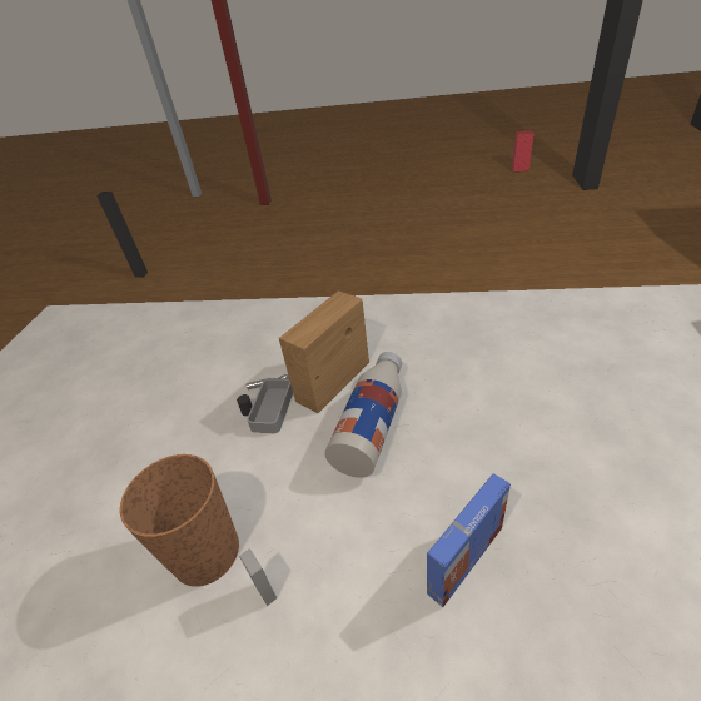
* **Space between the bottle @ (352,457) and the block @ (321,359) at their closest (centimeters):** 2.5
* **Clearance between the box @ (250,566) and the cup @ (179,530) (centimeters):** 2.8
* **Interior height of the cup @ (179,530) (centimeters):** 9.4
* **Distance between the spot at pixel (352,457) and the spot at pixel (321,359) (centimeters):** 11.9
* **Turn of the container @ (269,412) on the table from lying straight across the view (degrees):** 81
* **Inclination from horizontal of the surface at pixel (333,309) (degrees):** 0
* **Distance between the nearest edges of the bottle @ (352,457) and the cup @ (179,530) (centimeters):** 10.5
